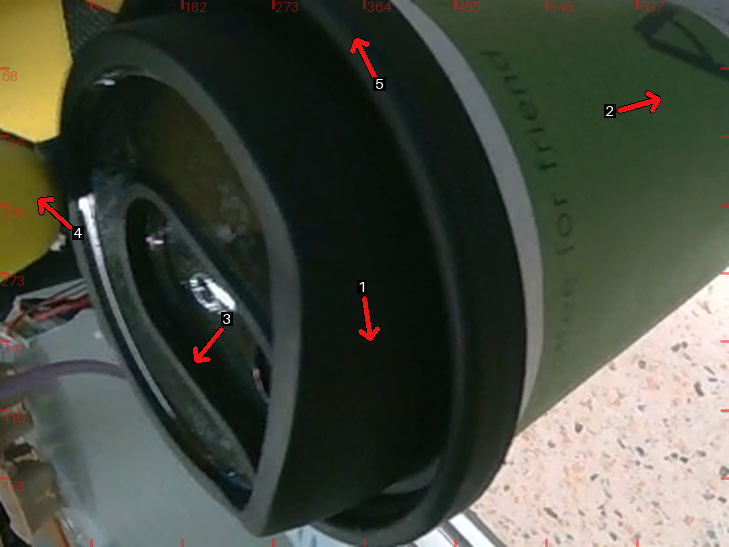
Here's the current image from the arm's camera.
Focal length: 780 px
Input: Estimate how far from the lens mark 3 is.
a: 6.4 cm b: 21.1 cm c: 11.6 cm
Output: c
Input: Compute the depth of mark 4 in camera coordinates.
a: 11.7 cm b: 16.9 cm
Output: a
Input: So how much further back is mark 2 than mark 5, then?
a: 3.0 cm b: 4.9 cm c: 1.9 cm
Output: a
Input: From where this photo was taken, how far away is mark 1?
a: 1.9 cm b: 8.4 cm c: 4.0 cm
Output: b
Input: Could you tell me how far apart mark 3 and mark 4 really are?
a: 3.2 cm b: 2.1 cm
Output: a
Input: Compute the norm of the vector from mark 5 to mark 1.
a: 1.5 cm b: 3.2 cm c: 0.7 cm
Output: b
